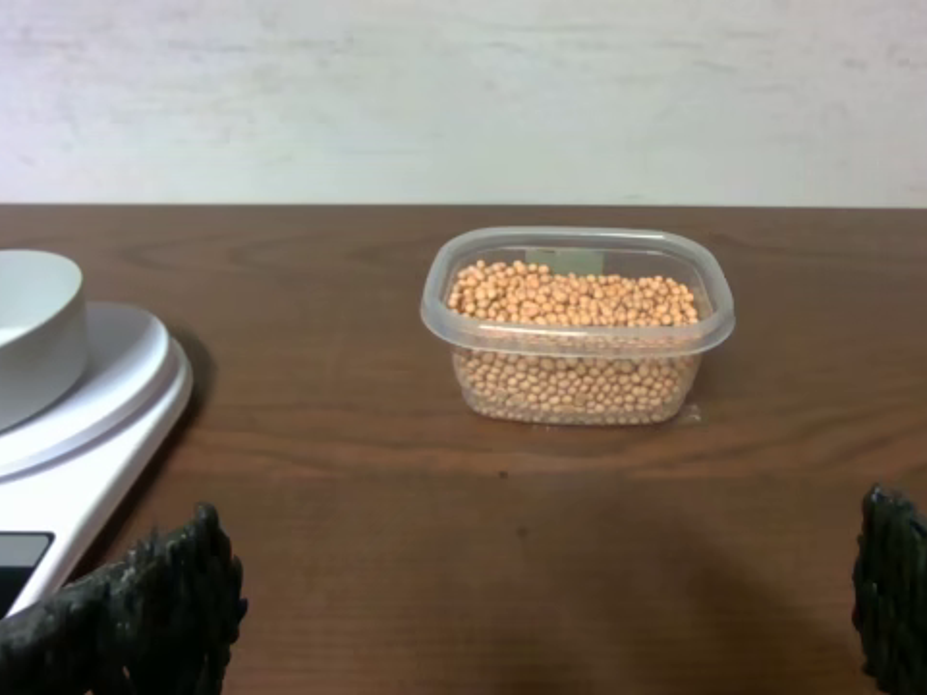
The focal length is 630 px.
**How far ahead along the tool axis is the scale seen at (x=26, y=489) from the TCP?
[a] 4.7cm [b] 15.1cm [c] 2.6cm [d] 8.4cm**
[b] 15.1cm

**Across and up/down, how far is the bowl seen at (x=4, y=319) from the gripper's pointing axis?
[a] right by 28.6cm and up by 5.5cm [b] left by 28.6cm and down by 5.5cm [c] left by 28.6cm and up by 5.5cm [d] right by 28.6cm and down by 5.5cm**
[b] left by 28.6cm and down by 5.5cm

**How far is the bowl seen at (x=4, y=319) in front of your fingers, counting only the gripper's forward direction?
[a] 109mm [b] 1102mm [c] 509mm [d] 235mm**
[d] 235mm

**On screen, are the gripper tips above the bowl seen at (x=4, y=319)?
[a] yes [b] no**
[b] no

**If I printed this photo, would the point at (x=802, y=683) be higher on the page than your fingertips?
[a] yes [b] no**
[b] no

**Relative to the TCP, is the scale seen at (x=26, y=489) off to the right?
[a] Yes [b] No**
[b] No

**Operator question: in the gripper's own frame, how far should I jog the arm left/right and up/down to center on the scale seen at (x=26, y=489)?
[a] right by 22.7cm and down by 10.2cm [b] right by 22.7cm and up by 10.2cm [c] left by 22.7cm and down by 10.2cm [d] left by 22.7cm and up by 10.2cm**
[c] left by 22.7cm and down by 10.2cm

